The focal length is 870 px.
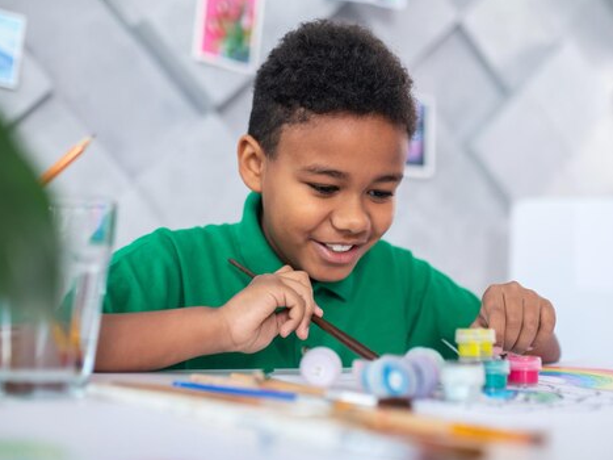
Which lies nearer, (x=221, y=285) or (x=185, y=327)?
(x=185, y=327)

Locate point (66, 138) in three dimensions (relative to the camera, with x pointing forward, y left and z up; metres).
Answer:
(1.39, 0.38, 0.15)

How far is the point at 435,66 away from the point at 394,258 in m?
0.82

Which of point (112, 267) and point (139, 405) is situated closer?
point (139, 405)

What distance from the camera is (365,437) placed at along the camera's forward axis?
1.03 ft

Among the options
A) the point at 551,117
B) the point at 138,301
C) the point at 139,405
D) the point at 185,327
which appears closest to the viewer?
the point at 139,405

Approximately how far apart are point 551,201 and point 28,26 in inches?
38.0

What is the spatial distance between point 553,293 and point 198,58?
0.77 metres

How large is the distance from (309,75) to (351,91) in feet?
0.17

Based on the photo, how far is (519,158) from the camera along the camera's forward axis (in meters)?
1.90

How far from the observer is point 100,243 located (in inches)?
18.9

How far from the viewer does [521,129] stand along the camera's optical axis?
1.89m

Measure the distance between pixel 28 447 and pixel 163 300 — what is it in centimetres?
54

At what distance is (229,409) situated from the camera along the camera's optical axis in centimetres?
39

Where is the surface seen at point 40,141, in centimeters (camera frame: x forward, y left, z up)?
(137, 42, 14)

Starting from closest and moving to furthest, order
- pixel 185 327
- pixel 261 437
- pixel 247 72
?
pixel 261 437 → pixel 185 327 → pixel 247 72

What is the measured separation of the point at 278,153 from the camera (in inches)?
36.2

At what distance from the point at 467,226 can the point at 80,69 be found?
2.84 ft

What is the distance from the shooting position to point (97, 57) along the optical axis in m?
1.42

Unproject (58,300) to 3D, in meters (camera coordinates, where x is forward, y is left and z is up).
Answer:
(0.22, 0.06, -0.02)

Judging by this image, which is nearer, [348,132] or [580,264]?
[348,132]

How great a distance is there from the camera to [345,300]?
97 centimetres

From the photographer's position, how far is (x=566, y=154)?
6.46ft
